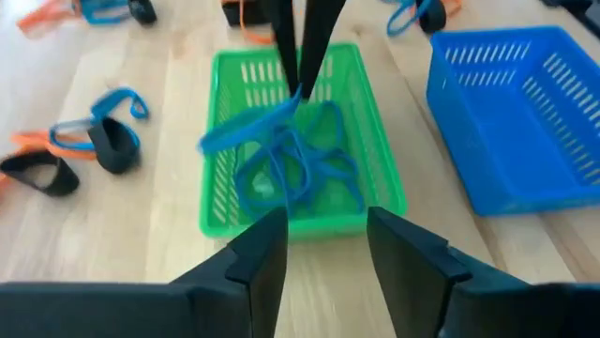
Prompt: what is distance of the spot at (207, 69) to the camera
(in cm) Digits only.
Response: 30.9

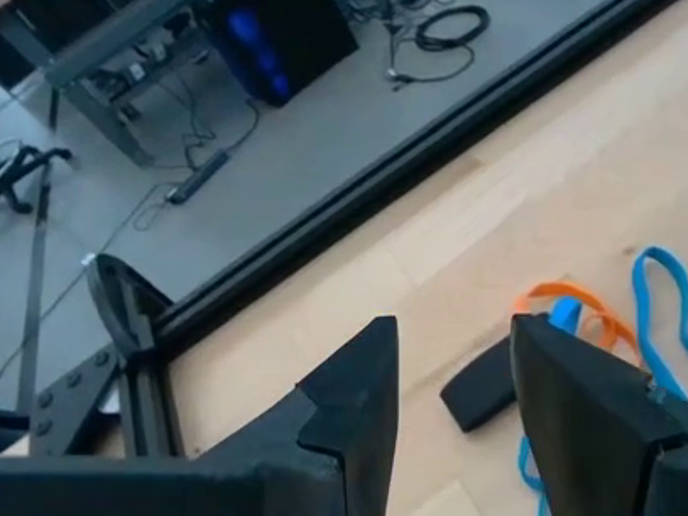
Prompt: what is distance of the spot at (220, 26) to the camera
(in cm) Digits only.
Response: 205.8

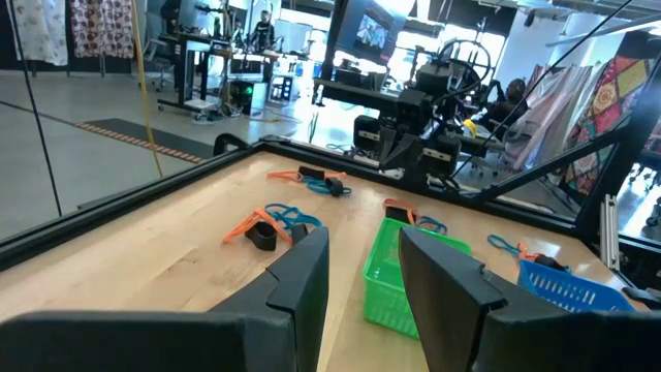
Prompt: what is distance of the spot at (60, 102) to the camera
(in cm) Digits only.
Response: 352.7

